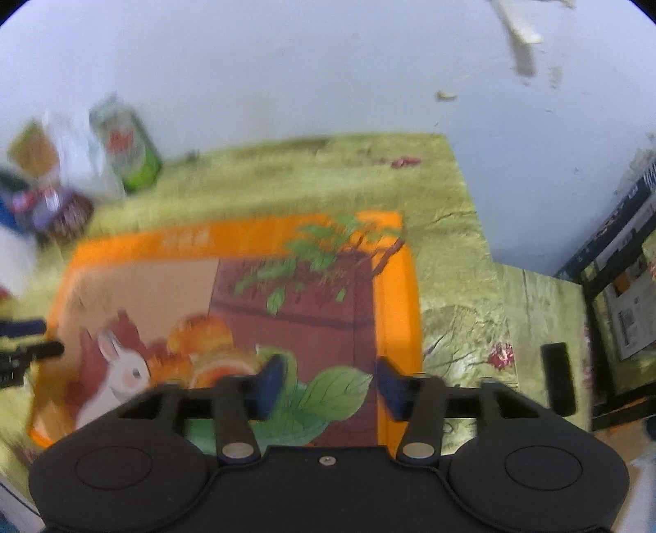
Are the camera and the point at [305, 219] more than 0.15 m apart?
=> Yes
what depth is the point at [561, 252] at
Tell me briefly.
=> The depth at the point at [561, 252] is 0.624 m.
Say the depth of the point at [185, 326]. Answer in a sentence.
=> The camera sees the point at [185, 326] at a depth of 0.229 m.
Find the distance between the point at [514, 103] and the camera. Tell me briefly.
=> The depth at the point at [514, 103] is 0.332 m.
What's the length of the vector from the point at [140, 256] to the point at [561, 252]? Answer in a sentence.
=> A straight line from the point at [140, 256] to the point at [561, 252] would be 0.870 m long.
